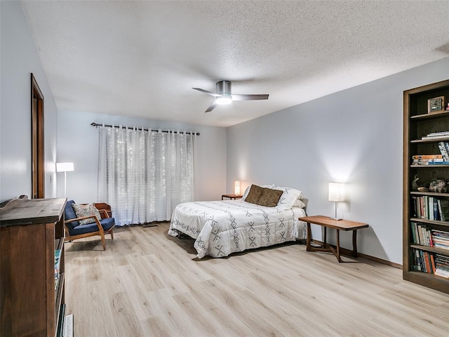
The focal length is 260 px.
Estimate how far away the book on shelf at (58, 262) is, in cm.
159.4
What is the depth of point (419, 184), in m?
3.029
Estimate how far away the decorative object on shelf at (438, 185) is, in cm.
280.9
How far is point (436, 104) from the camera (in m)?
2.820
